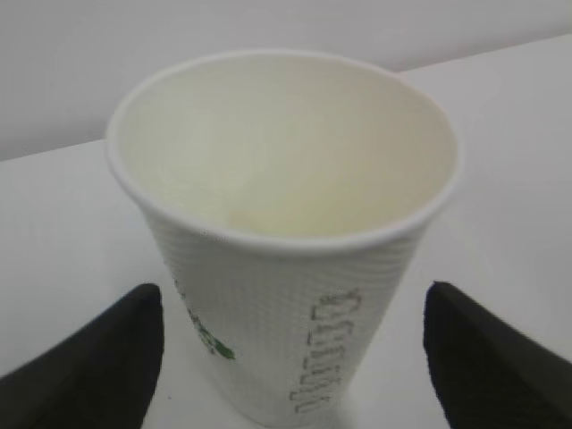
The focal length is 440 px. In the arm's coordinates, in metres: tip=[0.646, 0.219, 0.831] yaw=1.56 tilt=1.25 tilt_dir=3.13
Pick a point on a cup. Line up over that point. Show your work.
Cup: at (289, 174)
Where the gripper would land: (290, 385)
Gap right in the image ≈ -0.002 m
Gap up in the image ≈ 0.063 m
Image right, in the arm's axes = (cos(yaw), sin(yaw)) = (cos(1.56), sin(1.56)) = (0.011, 1.000)
Image up, in the arm's axes = (-sin(yaw), cos(yaw)) = (-1.000, 0.011)
Move = gap right * image right + gap up * image up = -0.002 * (0.011, 1.000) + 0.063 * (-1.000, 0.011) = (-0.063, -0.001) m
New position = tip + move = (0.646, 0.219) + (-0.063, -0.001) = (0.583, 0.218) m
Length of the move = sqrt((-0.063)^2 + (-0.001)^2) = 0.063 m
Lined up before the move (within 0.02 m)? 0.063 >= 0.02, so no
